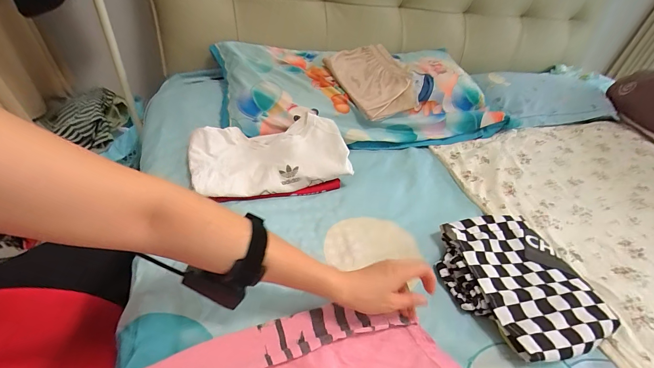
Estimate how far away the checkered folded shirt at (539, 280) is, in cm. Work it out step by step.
Edge pixels: (448, 222), (581, 355)
True span ≈ 28.9 cm
Span in the image = sqrt((581 - 448)^2 + (355 - 222)^2) = 188 px
Focal length ≈ 310 px
Depth = focal length * true span / span in the image = 310 * 28.9 / 188 = 47.7 cm
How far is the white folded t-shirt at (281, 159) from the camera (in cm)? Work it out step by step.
Edge pixels: (188, 168), (346, 146)
True span ≈ 32.2 cm
Span in the image = sqrt((346 - 188)^2 + (168 - 146)^2) = 160 px
Depth = focal length * true span / span in the image = 310 * 32.2 / 160 = 62.4 cm
